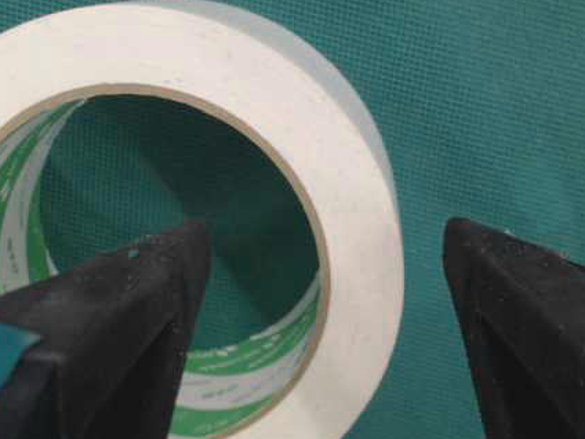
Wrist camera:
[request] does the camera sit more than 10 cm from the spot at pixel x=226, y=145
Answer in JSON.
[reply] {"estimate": true}
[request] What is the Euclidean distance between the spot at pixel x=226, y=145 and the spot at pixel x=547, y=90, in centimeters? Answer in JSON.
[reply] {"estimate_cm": 7.5}
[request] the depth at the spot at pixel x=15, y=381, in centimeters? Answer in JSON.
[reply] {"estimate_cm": 8.1}
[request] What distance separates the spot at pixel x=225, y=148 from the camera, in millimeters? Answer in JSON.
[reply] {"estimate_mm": 206}
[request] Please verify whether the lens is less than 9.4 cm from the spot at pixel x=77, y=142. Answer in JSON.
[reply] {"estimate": false}
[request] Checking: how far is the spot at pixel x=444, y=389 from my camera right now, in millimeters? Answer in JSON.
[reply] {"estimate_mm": 217}
